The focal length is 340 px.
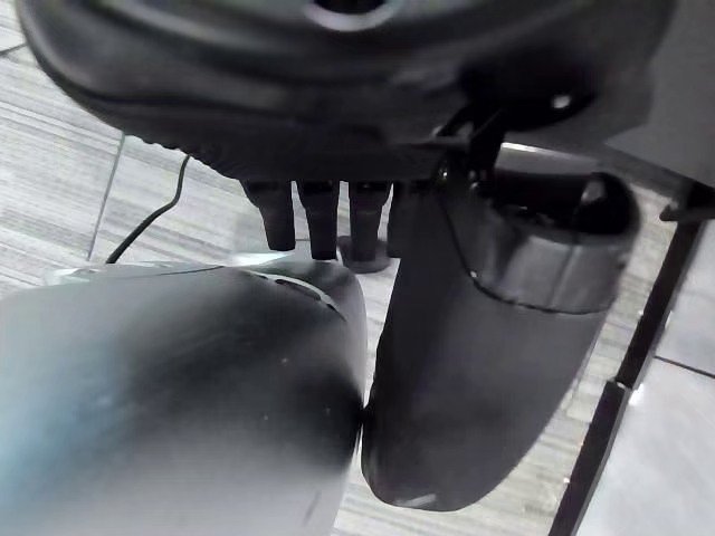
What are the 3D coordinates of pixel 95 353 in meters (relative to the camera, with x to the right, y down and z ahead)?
(-0.043, 0.011, 0.052)

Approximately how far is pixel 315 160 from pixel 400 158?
0.058ft

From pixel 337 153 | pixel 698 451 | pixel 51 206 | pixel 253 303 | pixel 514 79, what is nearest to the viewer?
pixel 514 79

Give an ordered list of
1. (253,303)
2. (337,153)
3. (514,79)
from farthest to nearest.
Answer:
1. (253,303)
2. (337,153)
3. (514,79)

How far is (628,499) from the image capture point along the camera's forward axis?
61.5cm

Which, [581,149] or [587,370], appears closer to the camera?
[581,149]

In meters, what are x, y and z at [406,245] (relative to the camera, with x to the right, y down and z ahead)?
(0.007, -0.007, 0.069)

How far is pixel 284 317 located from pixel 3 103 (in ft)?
2.90

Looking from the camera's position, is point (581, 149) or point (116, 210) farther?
point (116, 210)

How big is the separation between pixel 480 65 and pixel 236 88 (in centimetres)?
3.3

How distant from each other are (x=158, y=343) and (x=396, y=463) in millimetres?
58

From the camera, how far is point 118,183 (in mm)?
617

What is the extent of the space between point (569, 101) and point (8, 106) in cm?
92.7

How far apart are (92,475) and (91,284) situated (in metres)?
0.04

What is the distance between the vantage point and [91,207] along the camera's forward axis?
620mm

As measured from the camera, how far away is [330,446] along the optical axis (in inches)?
3.18

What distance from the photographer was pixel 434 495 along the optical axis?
8.8 cm

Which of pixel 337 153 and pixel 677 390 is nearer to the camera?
pixel 337 153

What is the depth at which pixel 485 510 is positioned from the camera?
0.70 m

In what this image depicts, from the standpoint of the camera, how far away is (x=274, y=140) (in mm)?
61

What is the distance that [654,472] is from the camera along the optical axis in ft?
1.92

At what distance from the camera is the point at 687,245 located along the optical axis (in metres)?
0.64

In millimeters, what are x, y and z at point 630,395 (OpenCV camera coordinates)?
(513, 231, 667)
